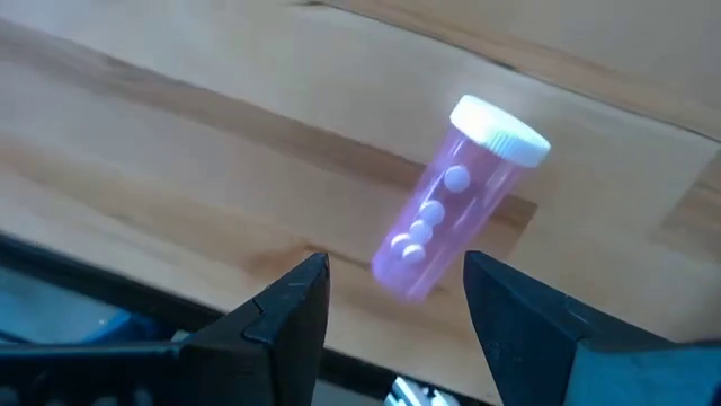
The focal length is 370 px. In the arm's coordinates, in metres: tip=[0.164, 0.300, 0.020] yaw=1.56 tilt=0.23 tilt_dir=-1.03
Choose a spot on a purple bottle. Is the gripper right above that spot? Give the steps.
Purple bottle: at (456, 202)
Spot straight below the gripper: (409, 233)
Gap right in the image ~ 0.015 m
Gap up in the image ~ 0.012 m
Image right, in the arm's axes = (cos(yaw), sin(yaw)) = (cos(1.56), sin(1.56)) = (0.011, 1.000)
Image up, in the arm's axes = (-sin(yaw), cos(yaw)) = (-1.000, 0.011)
Move = gap right * image right + gap up * image up = 0.015 * (0.011, 1.000) + 0.012 * (-1.000, 0.011) = (-0.012, 0.015) m
New position = tip + move = (0.164, 0.300) + (-0.012, 0.015) = (0.152, 0.315) m
Distance to move = sqrt((-0.012)**2 + 0.015**2) = 0.019 m
Lined up (within 0.02 m)? 0.019 < 0.02, so yes
